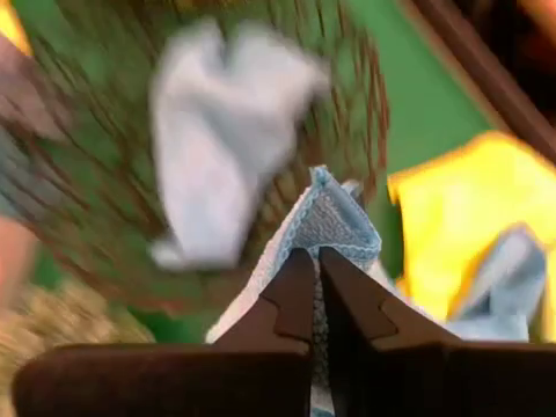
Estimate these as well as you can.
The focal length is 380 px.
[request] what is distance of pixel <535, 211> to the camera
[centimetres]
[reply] About 30.7cm.
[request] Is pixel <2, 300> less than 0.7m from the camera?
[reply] Yes.
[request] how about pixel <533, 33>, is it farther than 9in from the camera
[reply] Yes.
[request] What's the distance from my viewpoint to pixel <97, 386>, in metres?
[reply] About 0.035m.
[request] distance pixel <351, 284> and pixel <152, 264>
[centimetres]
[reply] About 29.1cm.
